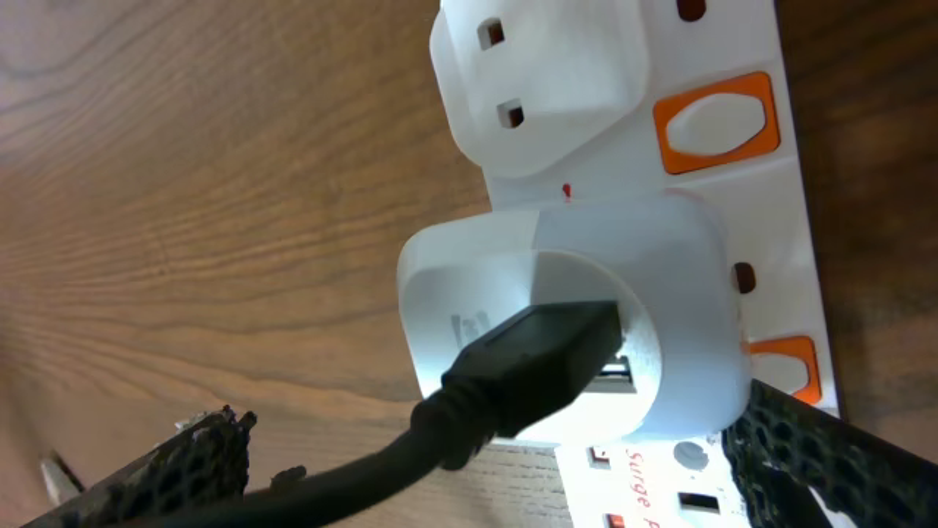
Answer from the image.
Operator: Find the gripper-frame vertical offset from the pointing axis to the white adapter near (633, 254). Give it in cm. Digits only. Positive means up.
Robot: 4.0
Operator: To get my fingers lined up with the white adapter near (633, 254), which way and how far do I move sideways in cm? Digits only. Positive means right.
Robot: 2.8
Operator: Range to the white adapter near (633, 254) in cm? Digits only.
Robot: 7.8
